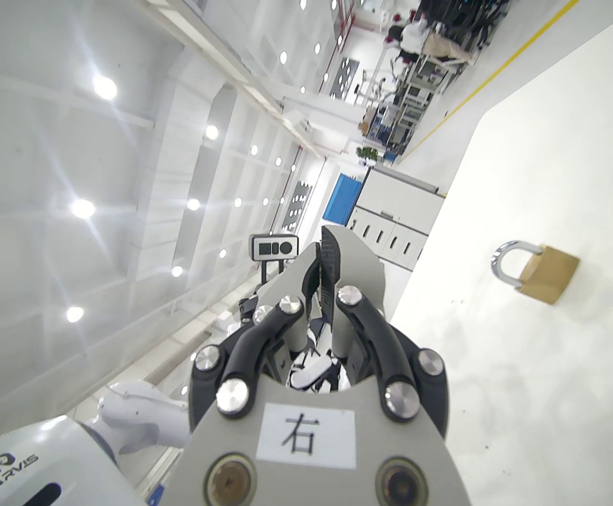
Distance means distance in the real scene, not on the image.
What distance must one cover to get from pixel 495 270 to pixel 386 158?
5.823 metres

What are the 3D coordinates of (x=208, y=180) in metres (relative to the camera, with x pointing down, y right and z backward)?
(-1.043, -1.735, -3.995)

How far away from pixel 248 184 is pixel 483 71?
433.3 cm

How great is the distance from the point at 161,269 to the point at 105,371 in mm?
1887

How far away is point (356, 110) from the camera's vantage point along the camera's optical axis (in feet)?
15.067

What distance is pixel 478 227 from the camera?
12.71 inches

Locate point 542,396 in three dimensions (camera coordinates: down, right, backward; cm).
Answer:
(11.6, 17.3, -14.8)

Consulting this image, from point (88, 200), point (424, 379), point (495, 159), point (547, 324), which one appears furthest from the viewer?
point (88, 200)

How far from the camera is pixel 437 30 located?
10.125ft

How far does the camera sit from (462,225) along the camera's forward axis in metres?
0.371

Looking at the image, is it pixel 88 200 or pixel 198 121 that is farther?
pixel 198 121

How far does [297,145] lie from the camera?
20.325 ft

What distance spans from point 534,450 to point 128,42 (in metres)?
3.775

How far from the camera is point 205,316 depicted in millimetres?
5077

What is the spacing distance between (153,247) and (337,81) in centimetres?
568.6

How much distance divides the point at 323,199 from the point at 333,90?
9.128 ft

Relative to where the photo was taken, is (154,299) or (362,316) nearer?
(362,316)

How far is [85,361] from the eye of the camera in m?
3.067

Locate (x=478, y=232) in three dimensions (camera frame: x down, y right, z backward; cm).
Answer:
(-0.9, 24.7, -32.1)

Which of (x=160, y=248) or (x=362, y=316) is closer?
(x=362, y=316)

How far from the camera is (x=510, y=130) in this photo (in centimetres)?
32.6

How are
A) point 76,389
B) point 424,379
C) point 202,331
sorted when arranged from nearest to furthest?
point 424,379, point 76,389, point 202,331

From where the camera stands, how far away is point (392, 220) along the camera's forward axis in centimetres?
203.5
